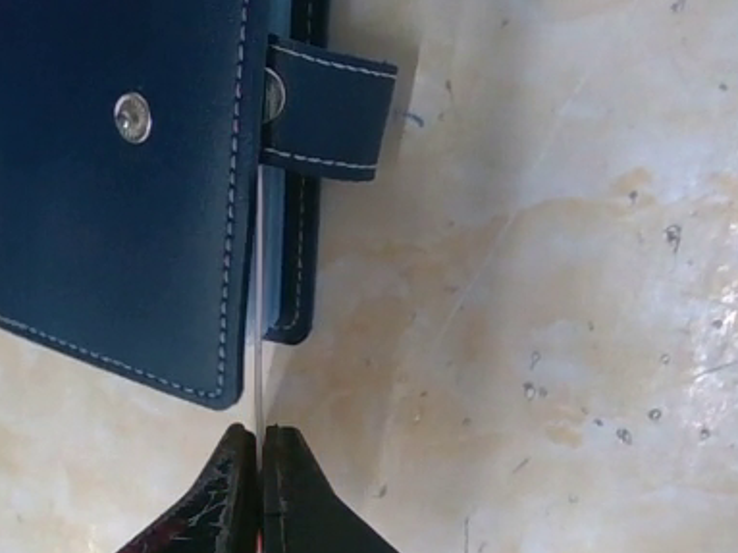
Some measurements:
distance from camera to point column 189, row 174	14.3cm.
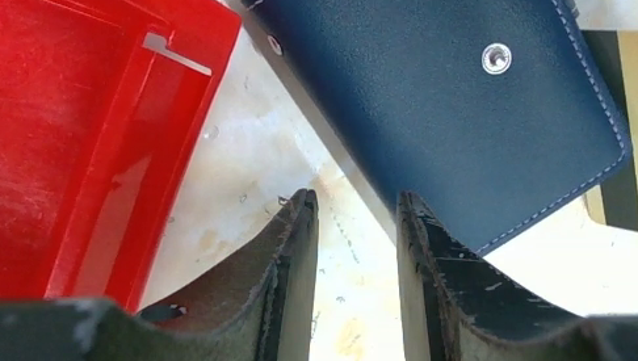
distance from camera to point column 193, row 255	17.5cm.
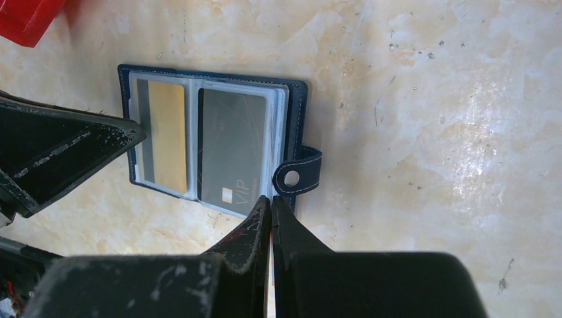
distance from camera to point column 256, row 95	18.4cm.
